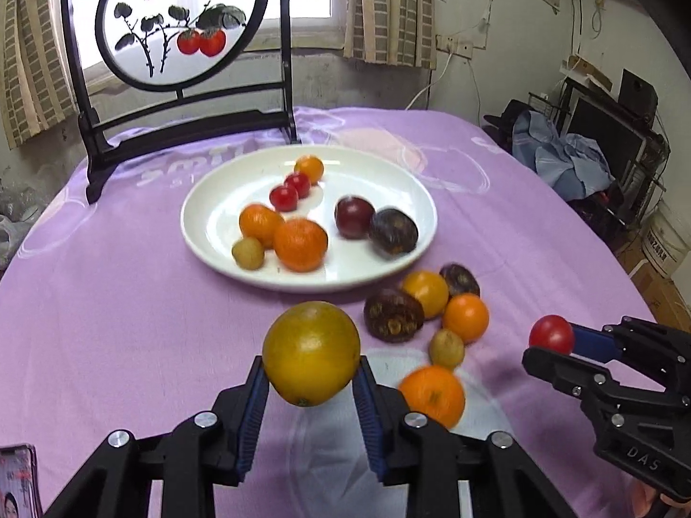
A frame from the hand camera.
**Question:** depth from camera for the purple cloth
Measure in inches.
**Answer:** 8.3 inches

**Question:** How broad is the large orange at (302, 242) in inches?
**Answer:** 1.7 inches

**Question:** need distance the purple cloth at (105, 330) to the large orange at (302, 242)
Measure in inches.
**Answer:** 7.4 inches

